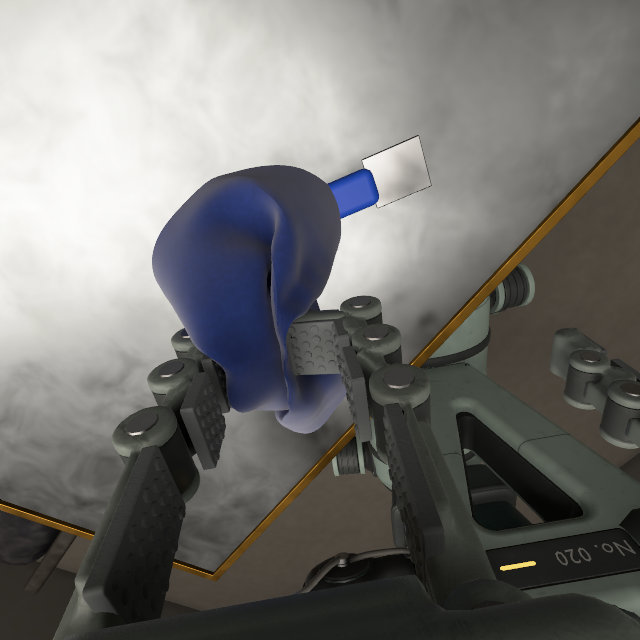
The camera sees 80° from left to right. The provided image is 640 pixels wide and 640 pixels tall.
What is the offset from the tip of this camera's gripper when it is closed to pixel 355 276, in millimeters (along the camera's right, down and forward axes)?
(52, -52, 246)

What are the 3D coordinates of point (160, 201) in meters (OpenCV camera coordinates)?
(-0.147, -0.109, 0.349)

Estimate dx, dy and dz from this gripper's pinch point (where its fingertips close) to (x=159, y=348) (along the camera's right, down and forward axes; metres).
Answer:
(-0.161, 0.025, 0.265)

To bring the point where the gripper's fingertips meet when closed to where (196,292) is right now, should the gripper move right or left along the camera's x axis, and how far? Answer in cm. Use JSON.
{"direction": "left", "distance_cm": 2.6}

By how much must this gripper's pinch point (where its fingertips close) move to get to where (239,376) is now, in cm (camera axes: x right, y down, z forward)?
(-1.1, 1.1, -3.0)

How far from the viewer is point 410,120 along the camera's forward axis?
0.34 metres

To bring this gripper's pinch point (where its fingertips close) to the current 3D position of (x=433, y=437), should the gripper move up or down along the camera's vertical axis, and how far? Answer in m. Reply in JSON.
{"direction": "down", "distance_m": 0.020}

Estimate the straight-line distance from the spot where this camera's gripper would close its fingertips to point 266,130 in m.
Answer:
0.25

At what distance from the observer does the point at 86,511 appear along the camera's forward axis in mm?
512

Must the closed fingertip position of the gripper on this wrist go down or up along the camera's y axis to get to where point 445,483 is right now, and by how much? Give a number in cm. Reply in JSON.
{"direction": "down", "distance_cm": 2.5}

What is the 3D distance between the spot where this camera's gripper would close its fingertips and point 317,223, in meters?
0.05

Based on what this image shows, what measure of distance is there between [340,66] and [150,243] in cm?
23.2

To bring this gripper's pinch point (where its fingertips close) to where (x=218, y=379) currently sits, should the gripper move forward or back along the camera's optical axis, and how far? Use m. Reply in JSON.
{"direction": "back", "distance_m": 0.026}

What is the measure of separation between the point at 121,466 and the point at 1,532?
0.78m

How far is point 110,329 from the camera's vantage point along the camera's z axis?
0.40 m

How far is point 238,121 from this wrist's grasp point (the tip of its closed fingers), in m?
0.26

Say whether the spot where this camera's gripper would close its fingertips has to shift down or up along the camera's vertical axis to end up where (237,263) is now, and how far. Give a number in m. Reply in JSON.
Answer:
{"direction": "up", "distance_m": 0.025}

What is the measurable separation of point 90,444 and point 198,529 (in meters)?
0.20

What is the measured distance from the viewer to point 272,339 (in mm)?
127

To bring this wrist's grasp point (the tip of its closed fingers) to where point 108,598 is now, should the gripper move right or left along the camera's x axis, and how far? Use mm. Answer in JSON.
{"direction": "left", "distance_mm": 19}
